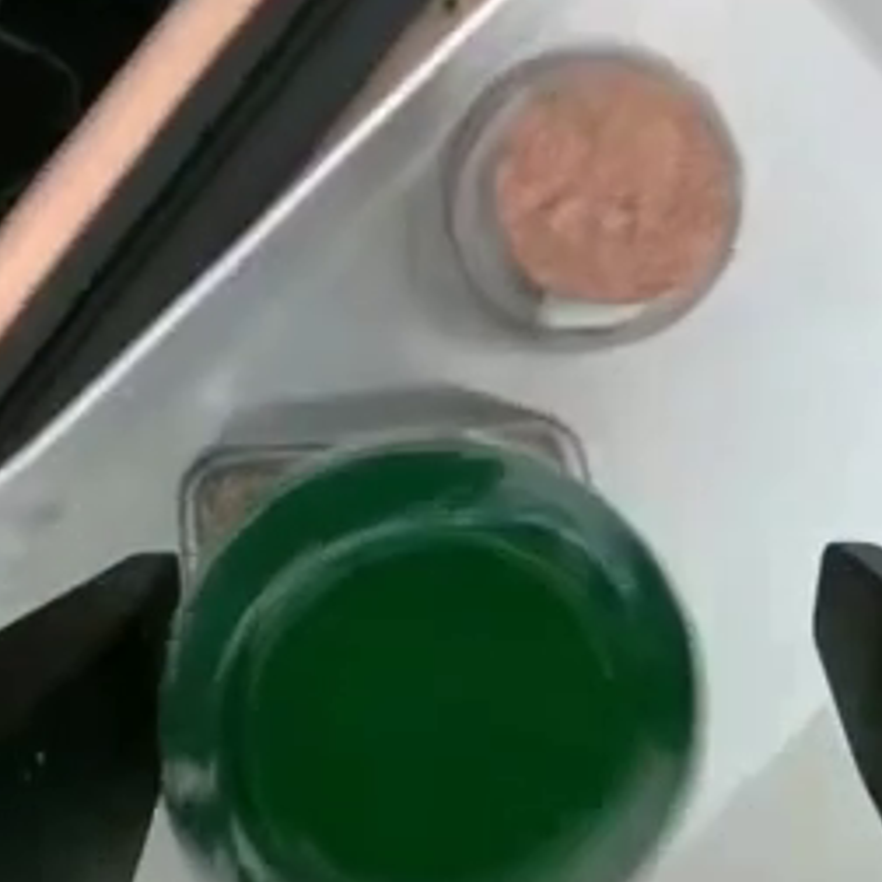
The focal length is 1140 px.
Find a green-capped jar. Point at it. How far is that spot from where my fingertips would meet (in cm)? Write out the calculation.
Where the fingertips would meet: pixel (492, 584), depth ≈ 11.0 cm
Green-capped jar: pixel (432, 708), depth ≈ 8.8 cm
Forward = object depth - fingertip depth = 8.8 - 11.0 = -2.2 cm
Right of the fingertips ≈ -0.7 cm
Down from the fingertips ≈ 0.6 cm
Total distance = sqrt(forward^2 + right^2 + down^2) = sqrt((-2.2)^2 + (-0.7)^2 + 0.6^2) = 2.4 cm
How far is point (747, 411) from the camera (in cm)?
20.1
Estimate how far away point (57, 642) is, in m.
0.084
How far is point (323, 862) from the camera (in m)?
0.088
